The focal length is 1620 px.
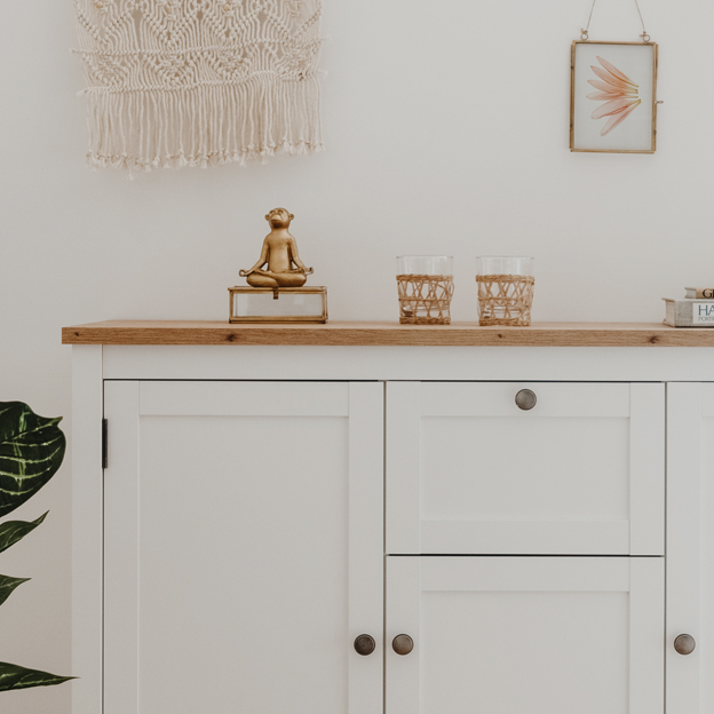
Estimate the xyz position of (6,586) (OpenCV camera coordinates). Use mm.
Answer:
(-369, 245, 1755)

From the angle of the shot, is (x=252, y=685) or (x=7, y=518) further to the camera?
(x=7, y=518)

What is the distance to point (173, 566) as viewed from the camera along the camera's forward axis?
250 centimetres

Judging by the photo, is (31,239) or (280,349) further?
(31,239)

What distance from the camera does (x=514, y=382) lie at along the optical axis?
96.4 inches

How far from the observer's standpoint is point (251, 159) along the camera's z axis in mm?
2896

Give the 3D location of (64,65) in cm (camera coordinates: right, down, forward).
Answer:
(-51, -51, 294)

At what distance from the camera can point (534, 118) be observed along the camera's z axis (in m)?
2.86

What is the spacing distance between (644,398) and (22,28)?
1307 mm

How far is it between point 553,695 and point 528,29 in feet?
3.84

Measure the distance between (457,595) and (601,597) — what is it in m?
0.22

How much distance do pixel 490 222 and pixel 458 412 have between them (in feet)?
1.72

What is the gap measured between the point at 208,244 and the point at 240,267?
0.07m

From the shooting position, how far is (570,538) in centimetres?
244

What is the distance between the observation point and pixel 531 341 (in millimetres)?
2421

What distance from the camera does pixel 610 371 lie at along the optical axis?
7.97ft

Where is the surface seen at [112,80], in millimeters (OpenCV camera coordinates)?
(-417, -475, 2895)

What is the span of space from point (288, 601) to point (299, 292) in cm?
50

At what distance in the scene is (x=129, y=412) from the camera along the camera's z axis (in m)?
2.50

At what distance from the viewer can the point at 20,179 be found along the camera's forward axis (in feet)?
9.68

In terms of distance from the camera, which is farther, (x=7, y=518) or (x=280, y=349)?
(x=7, y=518)
